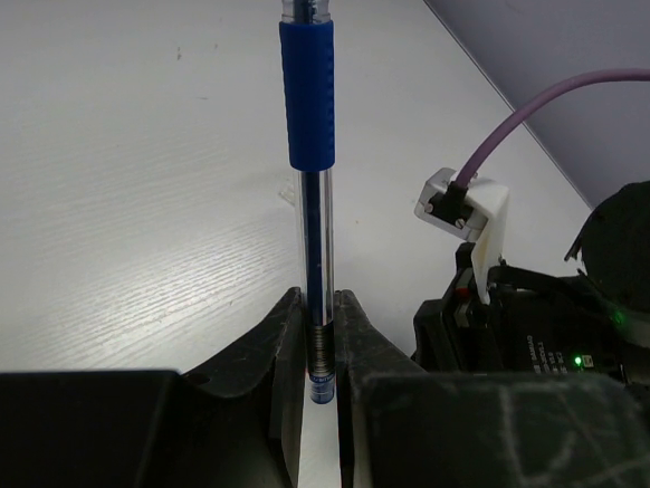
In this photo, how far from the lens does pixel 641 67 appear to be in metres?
0.560

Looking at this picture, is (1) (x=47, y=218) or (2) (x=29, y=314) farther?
(1) (x=47, y=218)

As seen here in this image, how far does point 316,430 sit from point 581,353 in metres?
0.178

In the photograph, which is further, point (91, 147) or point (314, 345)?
point (91, 147)

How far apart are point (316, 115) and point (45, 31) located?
0.384 meters

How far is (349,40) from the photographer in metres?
0.548

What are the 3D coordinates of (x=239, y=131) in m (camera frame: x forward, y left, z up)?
(0.401, 0.078, 0.103)

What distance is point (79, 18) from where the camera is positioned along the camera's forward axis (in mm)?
384

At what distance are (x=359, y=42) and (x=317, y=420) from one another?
0.457 meters

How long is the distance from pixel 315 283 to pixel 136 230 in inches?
9.49

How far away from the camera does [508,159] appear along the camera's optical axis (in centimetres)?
57.8

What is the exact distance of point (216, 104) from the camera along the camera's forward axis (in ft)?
1.328

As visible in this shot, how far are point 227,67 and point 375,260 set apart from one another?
0.785 feet

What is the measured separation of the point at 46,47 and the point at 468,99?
1.625ft

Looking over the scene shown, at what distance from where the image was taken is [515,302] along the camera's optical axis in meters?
0.239

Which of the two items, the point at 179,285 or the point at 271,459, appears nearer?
the point at 271,459

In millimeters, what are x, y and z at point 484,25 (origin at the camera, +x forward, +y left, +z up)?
(691, -255, 350)

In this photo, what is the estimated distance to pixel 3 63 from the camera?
334mm

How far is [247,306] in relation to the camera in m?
0.325

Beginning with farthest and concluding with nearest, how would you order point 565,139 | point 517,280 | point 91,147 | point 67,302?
1. point 565,139
2. point 91,147
3. point 67,302
4. point 517,280

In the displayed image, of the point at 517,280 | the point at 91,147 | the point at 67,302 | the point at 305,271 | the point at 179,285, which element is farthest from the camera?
the point at 91,147

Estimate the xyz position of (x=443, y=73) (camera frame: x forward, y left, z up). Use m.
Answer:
(0.613, -0.168, 0.241)

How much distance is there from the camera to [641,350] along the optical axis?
198 millimetres
